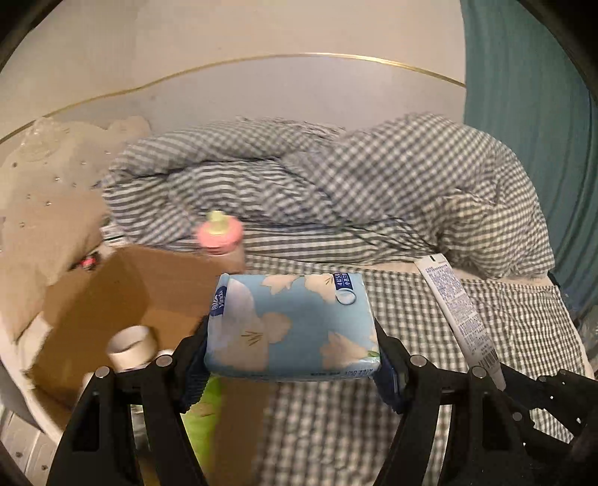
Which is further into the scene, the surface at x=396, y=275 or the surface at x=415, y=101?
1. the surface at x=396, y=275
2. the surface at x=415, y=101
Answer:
2
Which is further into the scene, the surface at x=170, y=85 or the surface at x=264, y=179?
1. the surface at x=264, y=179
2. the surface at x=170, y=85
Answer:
2
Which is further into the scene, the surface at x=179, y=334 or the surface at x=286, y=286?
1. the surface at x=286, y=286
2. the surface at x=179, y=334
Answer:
2
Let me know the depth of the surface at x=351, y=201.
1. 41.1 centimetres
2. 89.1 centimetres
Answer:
1
